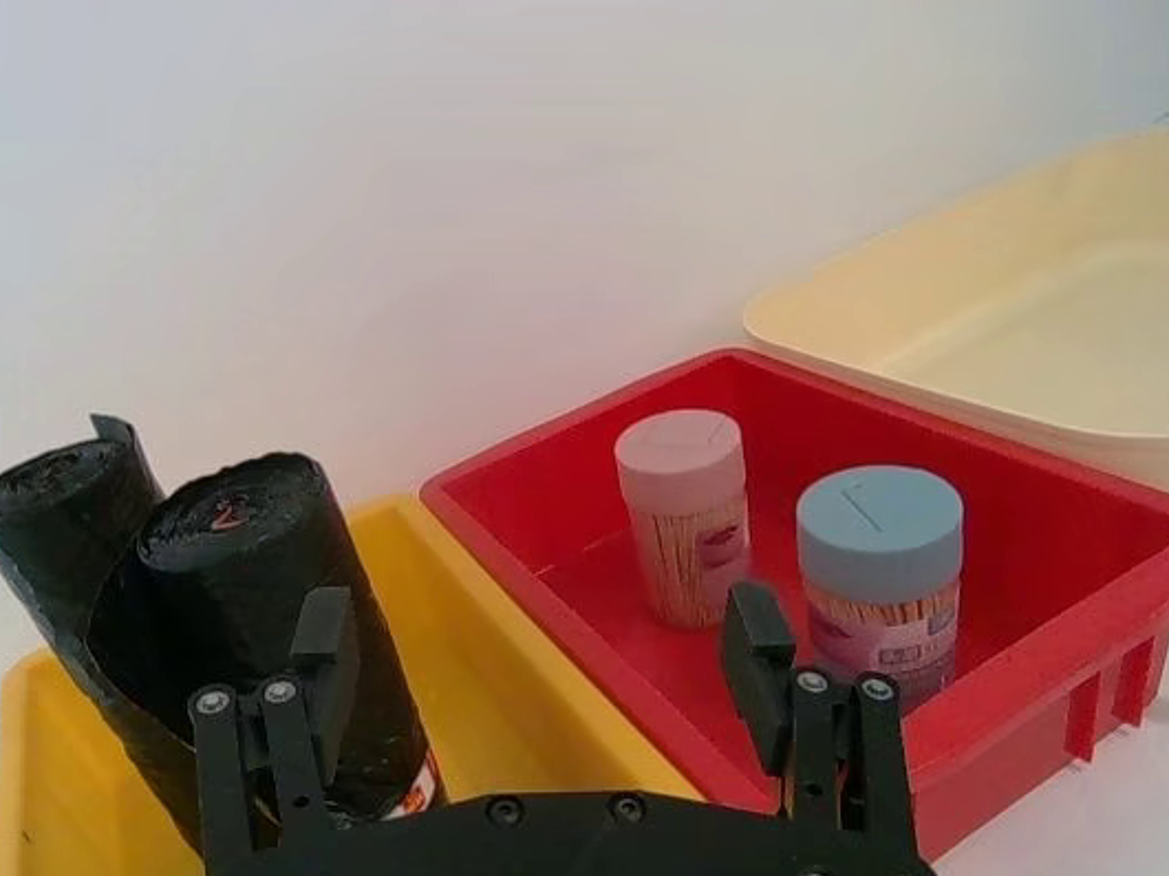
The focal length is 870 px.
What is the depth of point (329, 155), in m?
0.375
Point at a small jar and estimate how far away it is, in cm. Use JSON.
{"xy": [680, 457], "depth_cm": 33.4}
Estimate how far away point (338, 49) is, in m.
0.363
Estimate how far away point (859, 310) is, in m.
0.503
